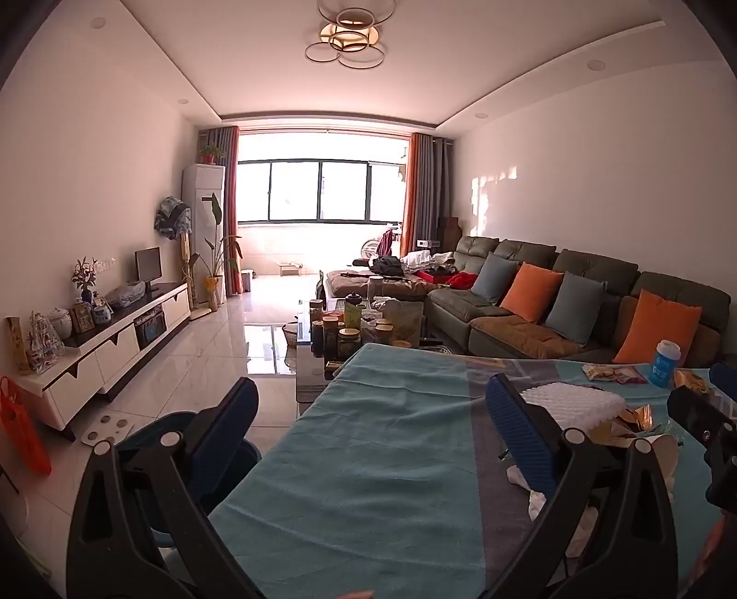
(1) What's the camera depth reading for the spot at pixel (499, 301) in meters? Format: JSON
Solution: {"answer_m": 2.12}
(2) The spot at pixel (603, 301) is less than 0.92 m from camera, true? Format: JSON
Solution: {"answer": false}
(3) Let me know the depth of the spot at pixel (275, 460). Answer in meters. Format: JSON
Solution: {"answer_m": 0.23}
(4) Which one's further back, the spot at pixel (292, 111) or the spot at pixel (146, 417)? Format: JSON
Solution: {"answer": "spot at pixel (292, 111)"}
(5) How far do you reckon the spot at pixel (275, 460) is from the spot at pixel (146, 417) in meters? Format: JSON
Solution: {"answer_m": 1.49}
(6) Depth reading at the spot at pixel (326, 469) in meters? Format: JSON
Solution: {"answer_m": 0.22}
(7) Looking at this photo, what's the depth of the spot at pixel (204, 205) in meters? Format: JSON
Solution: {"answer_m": 2.79}
